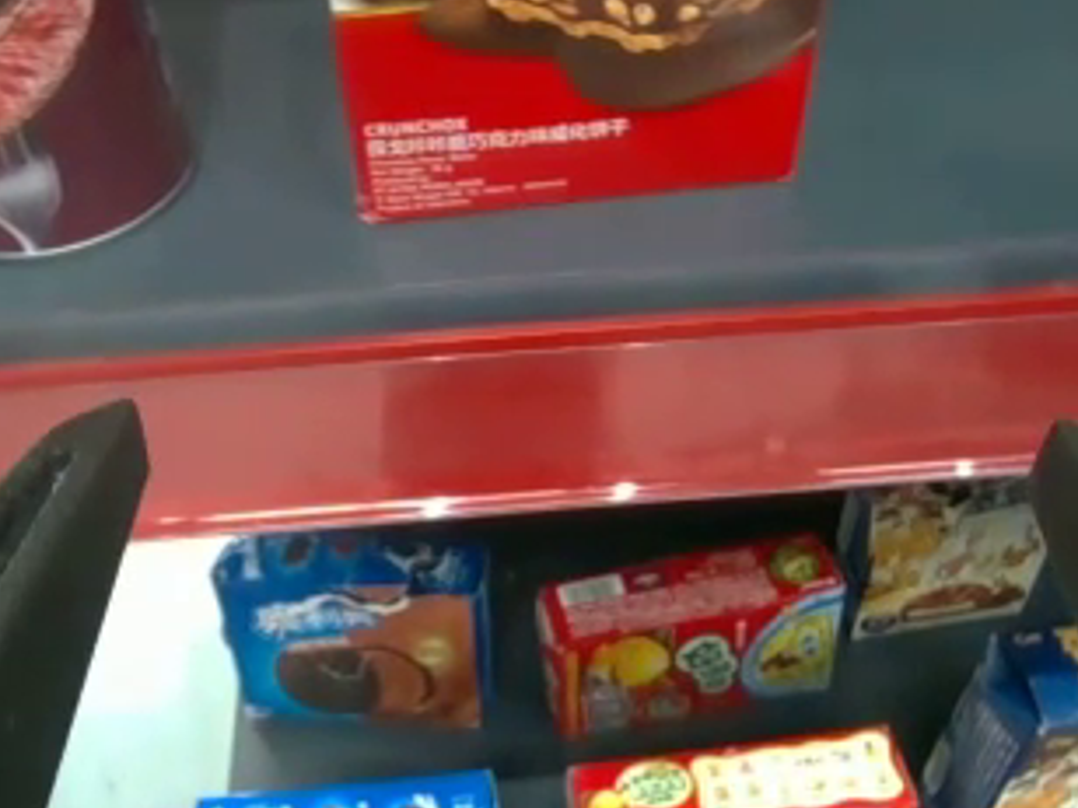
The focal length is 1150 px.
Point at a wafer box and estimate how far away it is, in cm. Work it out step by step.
Location: (579, 12)
Endpoints: (337, 47), (813, 47)
Size in the image = 813 − 337 = 476 px
Actual size ≈ 9.5 cm
Depth = focal length × actual size / size in the image = 1150 × 9.5 / 476 = 23.0 cm
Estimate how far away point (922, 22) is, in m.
0.296
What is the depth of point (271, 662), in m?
0.601
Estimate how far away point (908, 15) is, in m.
0.299
